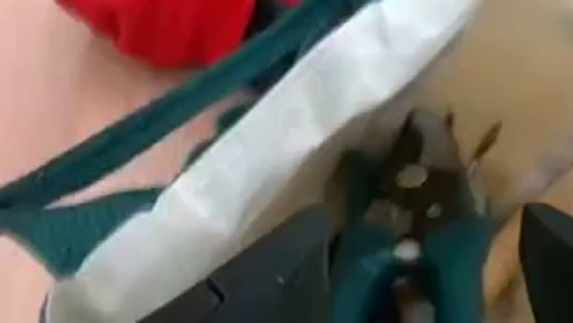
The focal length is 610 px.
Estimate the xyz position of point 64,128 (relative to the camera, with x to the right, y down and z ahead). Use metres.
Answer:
(-0.094, -0.015, 0.275)

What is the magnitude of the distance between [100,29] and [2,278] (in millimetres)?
105

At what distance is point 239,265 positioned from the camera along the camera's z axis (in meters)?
0.08

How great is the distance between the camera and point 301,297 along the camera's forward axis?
0.08m

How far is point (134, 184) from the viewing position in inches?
10.44

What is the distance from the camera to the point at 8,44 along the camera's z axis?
294mm

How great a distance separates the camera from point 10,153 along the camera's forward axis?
0.873 ft

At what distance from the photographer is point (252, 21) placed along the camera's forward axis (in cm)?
26.3

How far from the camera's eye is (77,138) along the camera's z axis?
27.3 cm

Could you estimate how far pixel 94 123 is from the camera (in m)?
0.28

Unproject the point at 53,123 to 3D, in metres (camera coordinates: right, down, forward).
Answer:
(-0.099, -0.017, 0.276)

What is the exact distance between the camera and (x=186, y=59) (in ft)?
0.91

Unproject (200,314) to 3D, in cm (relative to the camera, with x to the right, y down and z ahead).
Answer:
(-0.9, 1.6, 6.8)
